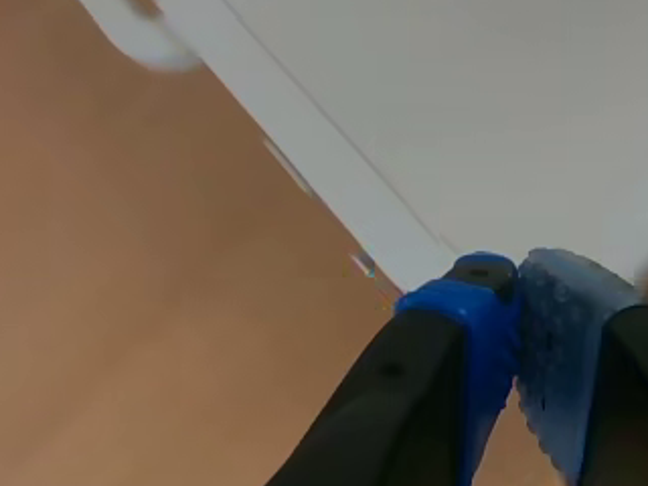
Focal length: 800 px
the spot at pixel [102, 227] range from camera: 62.4cm
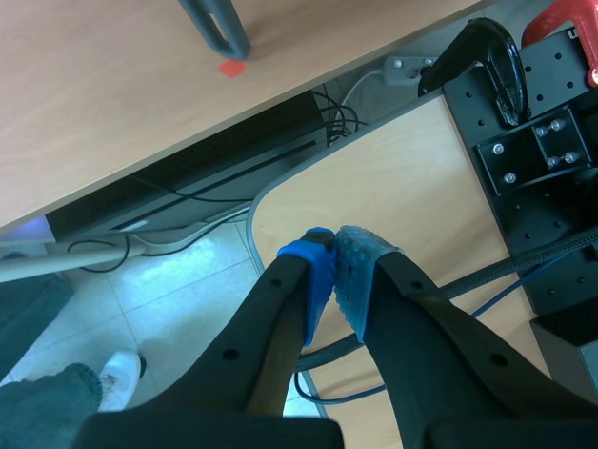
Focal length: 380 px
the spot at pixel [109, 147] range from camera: 41.9cm
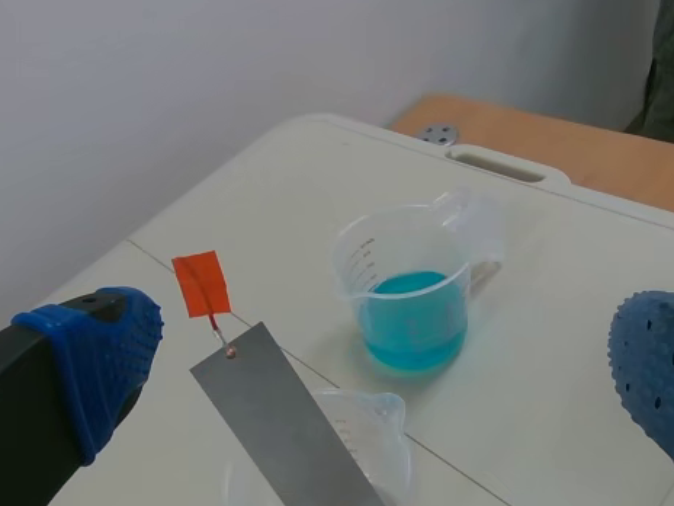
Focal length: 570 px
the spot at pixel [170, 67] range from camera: 71.8cm
